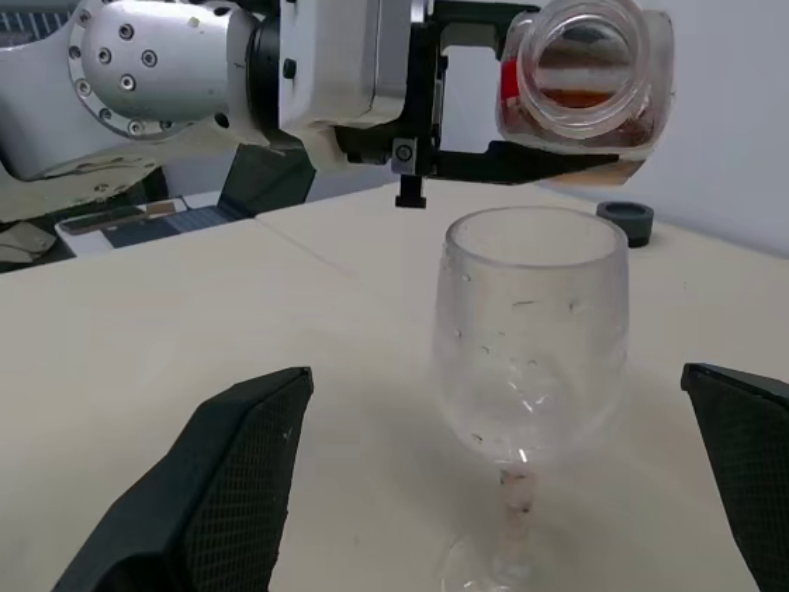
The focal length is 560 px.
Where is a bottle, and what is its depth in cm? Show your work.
Location: (588, 61)
Endpoints: (500, 64), (672, 82)
Size in the image = √((672 - 500)² + (82 - 64)²) = 173 px
True size ≈ 5.6 cm
Depth = focal length × true size / size in the image = 560 × 5.6 / 173 = 18.1 cm
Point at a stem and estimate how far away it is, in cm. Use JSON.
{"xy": [516, 483], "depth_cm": 22.3}
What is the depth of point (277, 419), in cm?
8.5
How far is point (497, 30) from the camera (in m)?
0.197
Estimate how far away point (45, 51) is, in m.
0.217
